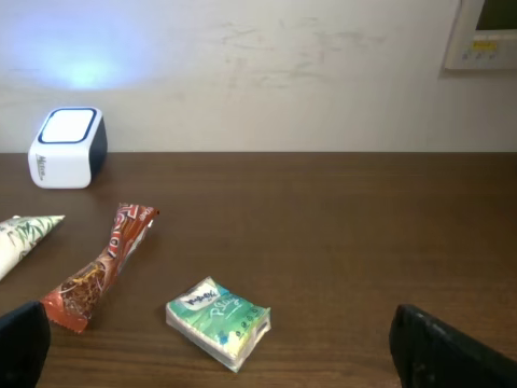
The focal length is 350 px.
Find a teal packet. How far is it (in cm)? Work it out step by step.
Location: (222, 322)
Endpoints: (197, 345), (234, 295)
Size in pixels = sqrt((234 - 197)^2 + (345 - 295)^2) = 62 px
Real size: about 4.9 cm
Distance from the camera = focal length * real size / size in pixels = 350 * 4.9 / 62 = 27.7 cm
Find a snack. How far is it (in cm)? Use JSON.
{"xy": [71, 301], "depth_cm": 30.5}
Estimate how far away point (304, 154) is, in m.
0.633
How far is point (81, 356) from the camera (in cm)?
28.2
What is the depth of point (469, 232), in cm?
42.4
